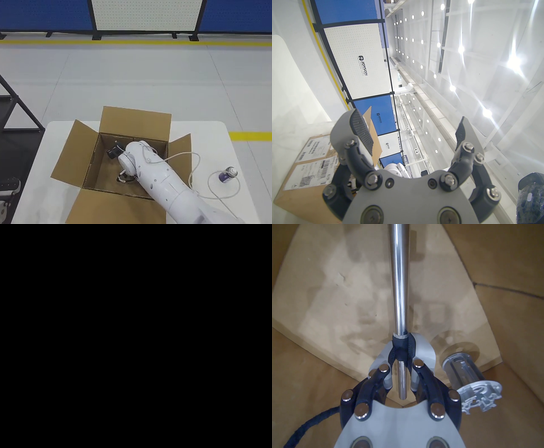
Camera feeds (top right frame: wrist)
Estimate depth: the box @ (308, 180). -> In camera coordinates, the box @ (308, 180) has a depth of 0.22 m.
Find the depth of the spot at pixel (501, 111). -> Seen from the camera, the spot at pixel (501, 111) lies at a depth of 3.79 m.
What depth would a depth sensor at the camera report for the spot at pixel (326, 26)? -> The camera sees the spot at pixel (326, 26) at a depth of 1.57 m.
